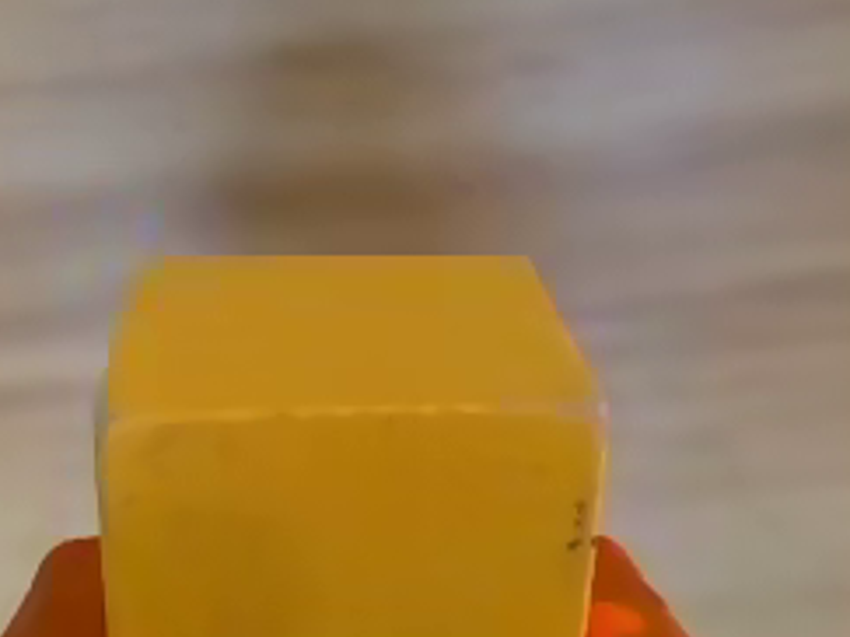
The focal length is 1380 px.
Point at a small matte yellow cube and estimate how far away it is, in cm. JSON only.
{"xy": [351, 446], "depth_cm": 10.6}
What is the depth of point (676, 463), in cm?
21.6
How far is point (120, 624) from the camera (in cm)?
11.4
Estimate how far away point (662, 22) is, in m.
0.19
